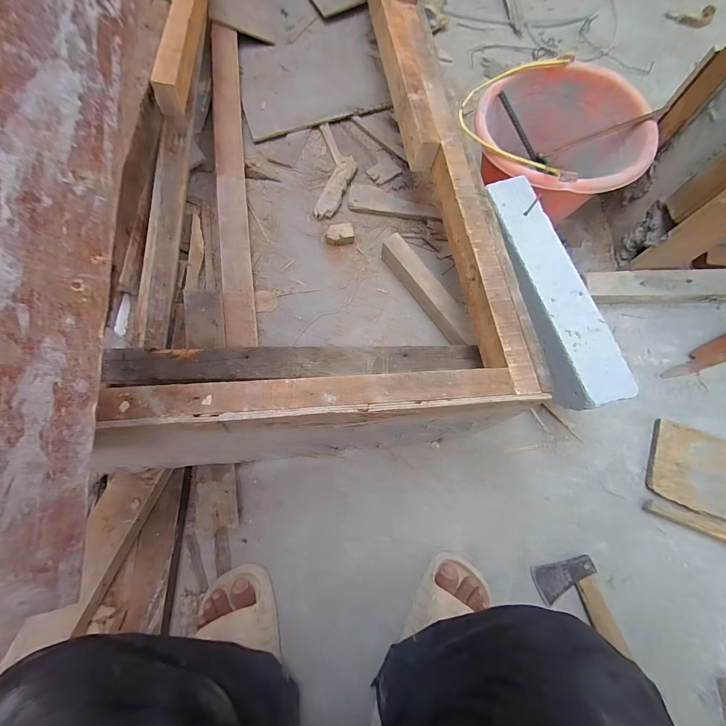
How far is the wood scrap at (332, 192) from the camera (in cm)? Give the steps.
Opposite edges: (352, 157), (319, 220)
Physical size ≈ 15.8 cm
Size in pixels = √((352 - 319)² + (220 - 157)²) = 71 px
Focal length ≈ 360 px
Depth = focal length × physical size / size in pixels = 360 × 15.8 / 71 = 80.1 cm
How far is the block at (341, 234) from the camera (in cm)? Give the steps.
Opposite edges: (325, 234), (354, 234)
Physical size ≈ 6.3 cm
Size in pixels = 354 - 325 = 29 px
Depth = focal length × physical size / size in pixels = 360 × 6.3 / 29 = 78.2 cm
